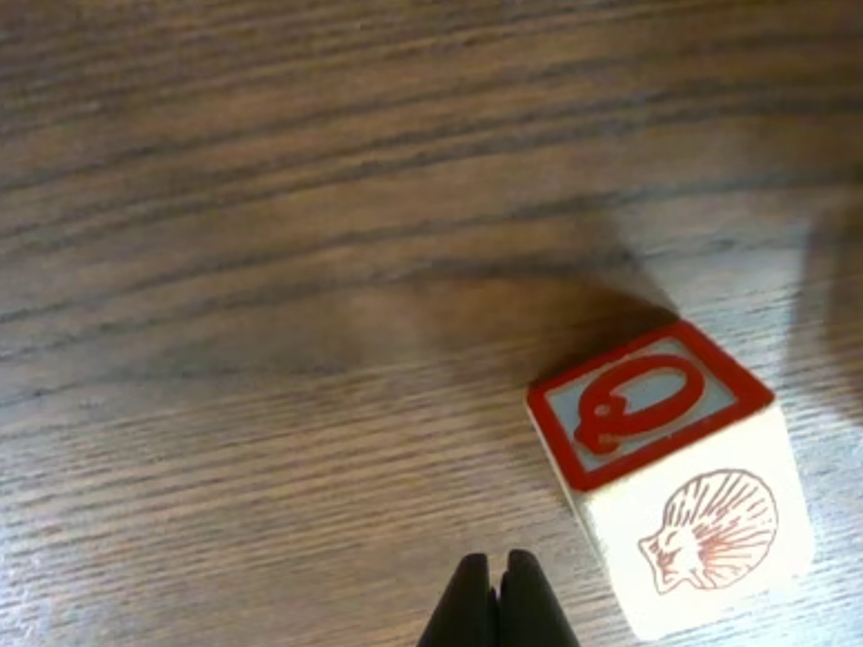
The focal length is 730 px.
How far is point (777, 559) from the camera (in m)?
0.10
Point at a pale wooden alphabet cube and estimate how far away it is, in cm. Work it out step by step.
Position in the image: (659, 421)
Opposite edges: (625, 346), (739, 597)
Span in pixels = √((739 - 625)² + (597 - 346)²) = 276 px
Actual span ≈ 4.1 cm
Depth = focal length × actual span / span in pixels = 730 × 4.1 / 276 = 10.8 cm
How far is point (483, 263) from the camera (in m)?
0.11
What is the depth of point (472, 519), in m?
0.13
